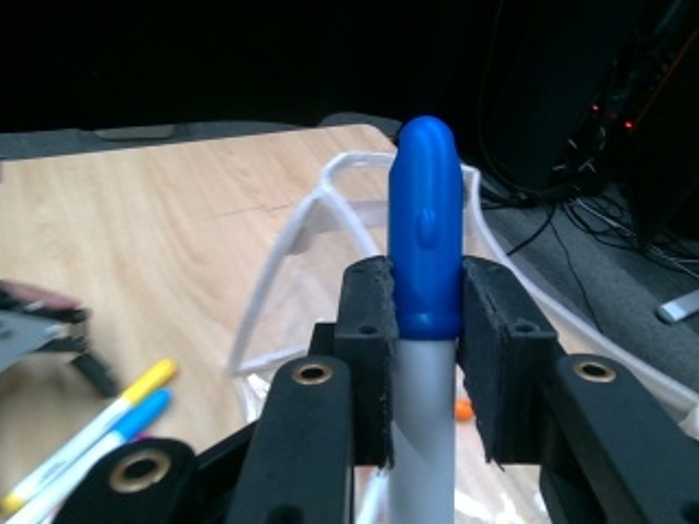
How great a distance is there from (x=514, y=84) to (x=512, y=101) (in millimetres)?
60

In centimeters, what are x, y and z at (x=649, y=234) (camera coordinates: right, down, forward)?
(117.8, -10.7, 177.3)

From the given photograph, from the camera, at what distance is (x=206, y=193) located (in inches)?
22.79

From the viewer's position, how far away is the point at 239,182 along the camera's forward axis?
60.6cm

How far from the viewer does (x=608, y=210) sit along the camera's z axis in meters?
1.943

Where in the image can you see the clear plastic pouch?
(304, 239)

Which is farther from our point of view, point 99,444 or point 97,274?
point 97,274

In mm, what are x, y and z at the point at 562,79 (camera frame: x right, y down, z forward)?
(698, -598, 1503)

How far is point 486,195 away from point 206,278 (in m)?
1.536

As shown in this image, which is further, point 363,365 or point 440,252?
point 440,252

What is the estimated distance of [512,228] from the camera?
1764 mm

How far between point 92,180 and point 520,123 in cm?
147.2

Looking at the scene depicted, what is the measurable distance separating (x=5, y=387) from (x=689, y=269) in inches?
82.52

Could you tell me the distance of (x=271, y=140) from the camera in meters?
0.684

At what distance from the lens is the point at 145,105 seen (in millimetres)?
1306

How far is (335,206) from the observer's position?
0.288 meters

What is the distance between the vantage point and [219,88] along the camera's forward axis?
1.364 metres

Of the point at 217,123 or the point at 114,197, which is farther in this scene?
the point at 217,123
